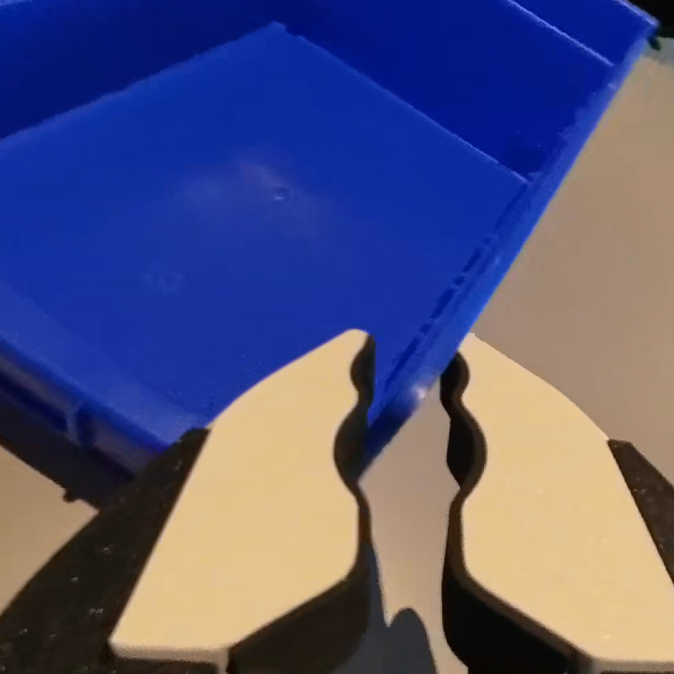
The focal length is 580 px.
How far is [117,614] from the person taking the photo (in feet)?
0.219

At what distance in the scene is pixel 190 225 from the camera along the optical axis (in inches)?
10.20

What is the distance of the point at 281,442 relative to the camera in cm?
9.1

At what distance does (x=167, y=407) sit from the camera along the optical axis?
0.142 m

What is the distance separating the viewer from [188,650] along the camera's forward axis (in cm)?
6.2

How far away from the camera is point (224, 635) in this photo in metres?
0.063

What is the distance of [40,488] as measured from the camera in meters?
0.183
